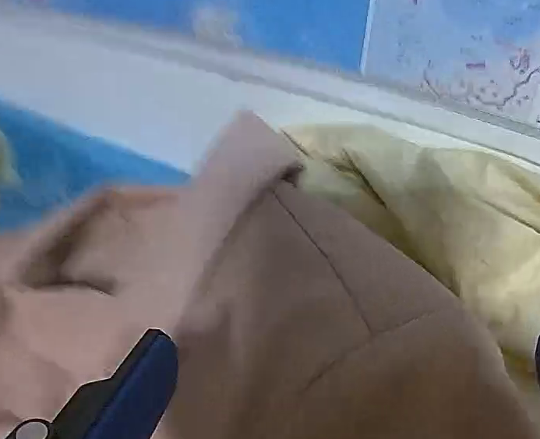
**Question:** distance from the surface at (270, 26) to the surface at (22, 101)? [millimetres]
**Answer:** 330 mm

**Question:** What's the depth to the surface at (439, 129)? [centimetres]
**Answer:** Close to 22.9 cm.

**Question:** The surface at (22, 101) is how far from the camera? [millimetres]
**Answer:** Around 446 mm.

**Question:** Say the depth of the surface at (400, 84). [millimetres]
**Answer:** Depth: 226 mm.

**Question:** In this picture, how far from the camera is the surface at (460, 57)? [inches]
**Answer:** Roughly 7.9 in from the viewpoint.

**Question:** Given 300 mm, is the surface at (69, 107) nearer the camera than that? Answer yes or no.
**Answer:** No.

